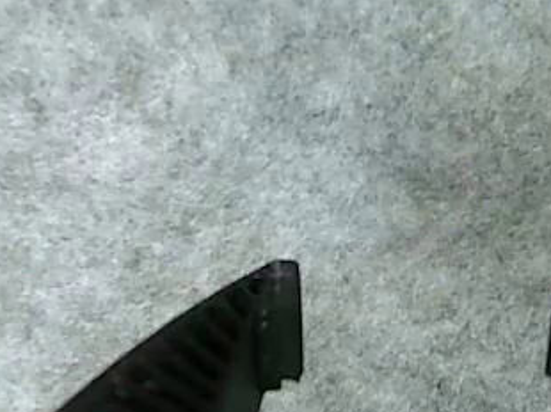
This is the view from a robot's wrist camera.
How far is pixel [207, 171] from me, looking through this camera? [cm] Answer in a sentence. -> The depth is 15.3 cm.
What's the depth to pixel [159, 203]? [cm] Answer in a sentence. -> I'd estimate 15.6 cm.
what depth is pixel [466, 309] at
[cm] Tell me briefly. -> Roughly 16.0 cm.
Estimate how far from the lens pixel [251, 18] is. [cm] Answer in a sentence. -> It's 14.2 cm away.
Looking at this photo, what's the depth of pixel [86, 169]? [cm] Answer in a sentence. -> It's about 15.5 cm away.
